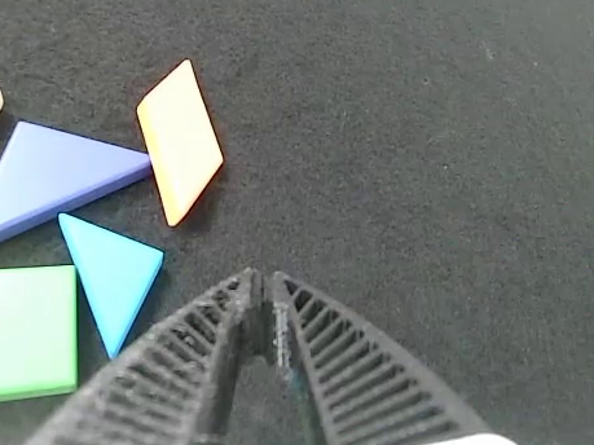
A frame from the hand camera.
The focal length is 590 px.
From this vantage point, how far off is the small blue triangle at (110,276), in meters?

I'd say 0.180 meters.

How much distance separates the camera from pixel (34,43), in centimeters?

Around 21.3 centimeters.

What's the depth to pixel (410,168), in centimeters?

The depth is 23.6 centimeters.

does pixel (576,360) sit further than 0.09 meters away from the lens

Yes.

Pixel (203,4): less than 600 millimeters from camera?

Yes.

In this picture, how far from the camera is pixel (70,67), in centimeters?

Pixel (70,67) sits about 21.3 centimeters away.

